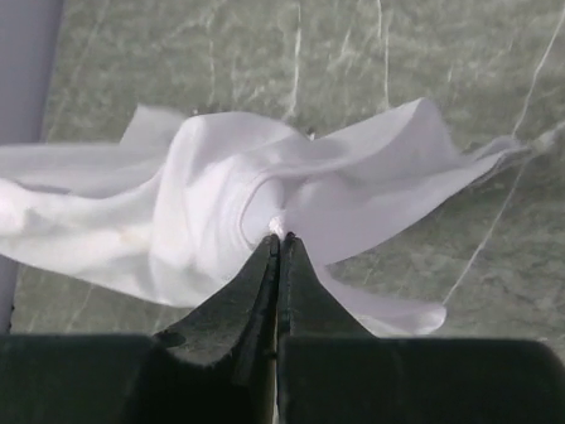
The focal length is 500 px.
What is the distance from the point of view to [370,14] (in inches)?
20.05

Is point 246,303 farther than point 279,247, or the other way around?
point 279,247

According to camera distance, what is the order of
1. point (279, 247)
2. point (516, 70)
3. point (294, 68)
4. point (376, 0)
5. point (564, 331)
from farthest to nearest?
point (294, 68) → point (376, 0) → point (516, 70) → point (564, 331) → point (279, 247)

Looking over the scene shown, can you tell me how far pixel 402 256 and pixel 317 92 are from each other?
20.0 centimetres

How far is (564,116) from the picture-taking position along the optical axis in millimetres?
408

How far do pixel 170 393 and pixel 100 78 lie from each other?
2.546 ft

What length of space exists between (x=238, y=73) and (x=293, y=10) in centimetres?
9.9

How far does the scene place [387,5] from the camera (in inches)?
19.64

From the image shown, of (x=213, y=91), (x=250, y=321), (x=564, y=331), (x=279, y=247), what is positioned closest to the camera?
(x=250, y=321)

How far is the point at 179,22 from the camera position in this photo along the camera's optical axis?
65.7cm

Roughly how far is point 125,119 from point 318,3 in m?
0.325

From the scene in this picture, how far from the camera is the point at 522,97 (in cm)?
42.7

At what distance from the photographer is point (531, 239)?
42.0cm

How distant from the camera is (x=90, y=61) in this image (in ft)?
2.478

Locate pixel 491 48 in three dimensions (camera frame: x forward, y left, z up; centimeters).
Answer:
(44.2, -19.3, 15.1)

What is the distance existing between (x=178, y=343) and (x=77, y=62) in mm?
801

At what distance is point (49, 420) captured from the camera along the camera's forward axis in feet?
0.104

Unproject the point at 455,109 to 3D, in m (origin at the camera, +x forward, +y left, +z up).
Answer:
(0.458, -0.164, 0.097)

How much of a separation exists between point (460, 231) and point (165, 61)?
17.61 inches

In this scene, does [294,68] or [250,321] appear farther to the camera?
[294,68]

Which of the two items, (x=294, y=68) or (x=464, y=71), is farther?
(x=294, y=68)

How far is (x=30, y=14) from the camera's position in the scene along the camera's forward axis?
812 millimetres

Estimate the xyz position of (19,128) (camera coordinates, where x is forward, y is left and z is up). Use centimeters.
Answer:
(83.0, 43.7, 14.0)
